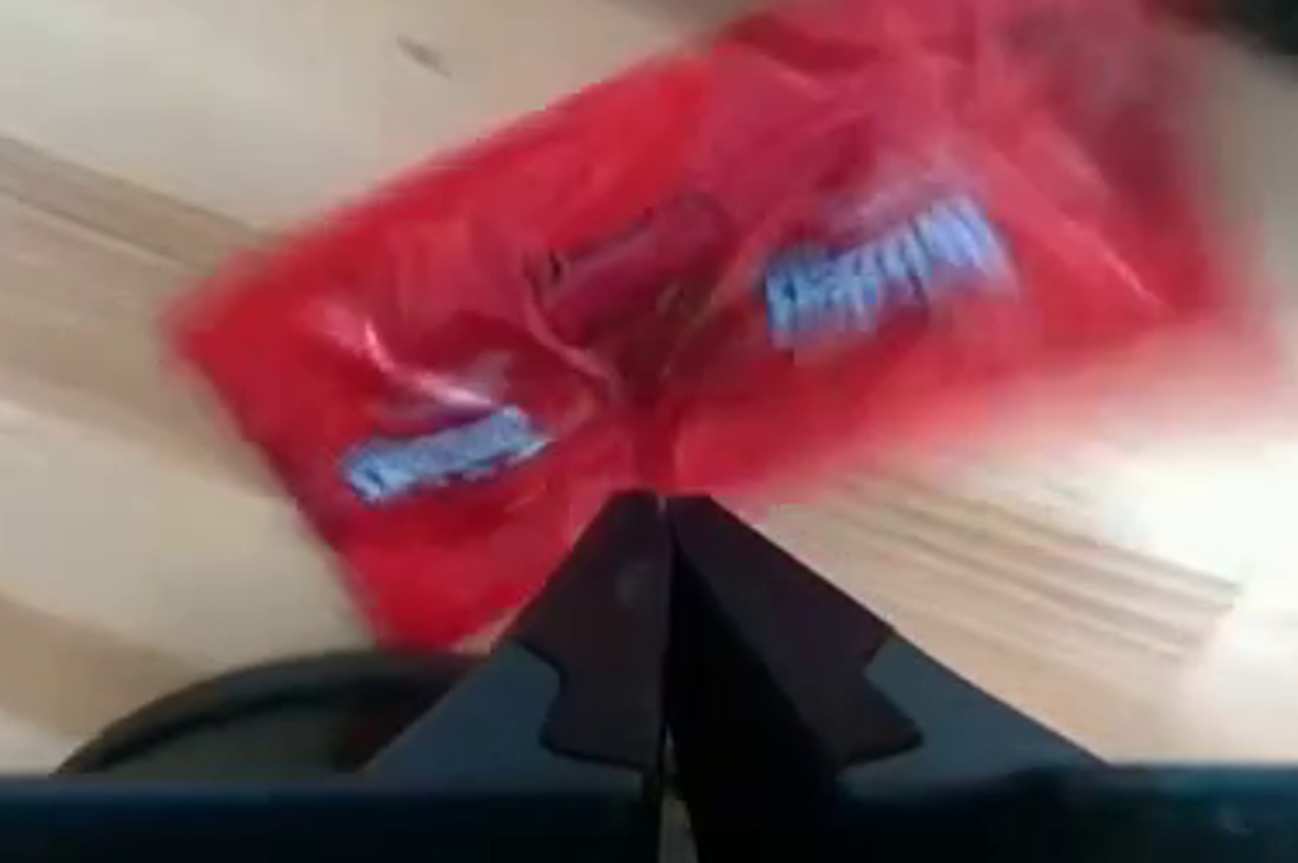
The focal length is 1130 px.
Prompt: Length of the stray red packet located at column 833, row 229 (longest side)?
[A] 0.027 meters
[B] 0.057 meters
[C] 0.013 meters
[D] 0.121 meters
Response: D

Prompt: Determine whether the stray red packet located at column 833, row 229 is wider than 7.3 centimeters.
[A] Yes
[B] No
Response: B

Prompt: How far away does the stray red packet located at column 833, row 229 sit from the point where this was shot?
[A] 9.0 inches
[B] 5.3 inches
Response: B

